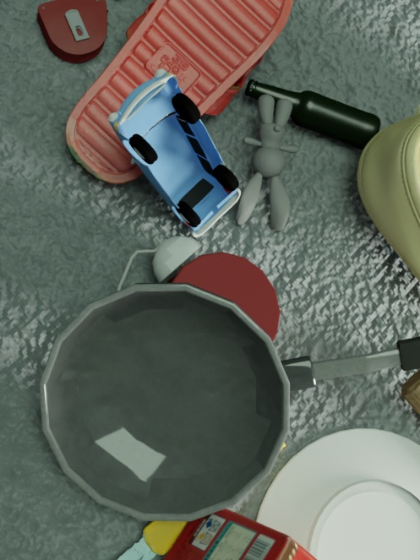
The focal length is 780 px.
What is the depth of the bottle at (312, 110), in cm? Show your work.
Edge pixels: (245, 86), (375, 135)
Physical size ≈ 12.3 cm
Apparent size = √((375 - 245)² + (135 - 86)²) = 139 px
Depth = focal length · physical size / apparent size = 780 · 12.3 / 139 = 69.0 cm
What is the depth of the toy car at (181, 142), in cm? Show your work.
Edge pixels: (132, 90), (224, 214)
Physical size ≈ 11.8 cm
Apparent size = √((224 - 132)² + (214 - 90)²) = 154 px
Depth = focal length · physical size / apparent size = 780 · 11.8 / 154 = 59.8 cm
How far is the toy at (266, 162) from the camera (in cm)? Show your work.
Edge pixels: (285, 98), (270, 227)
Physical size ≈ 11.0 cm
Apparent size = √((285 - 270)² + (227 - 98)²) = 130 px
Depth = focal length · physical size / apparent size = 780 · 11.0 / 130 = 66.0 cm
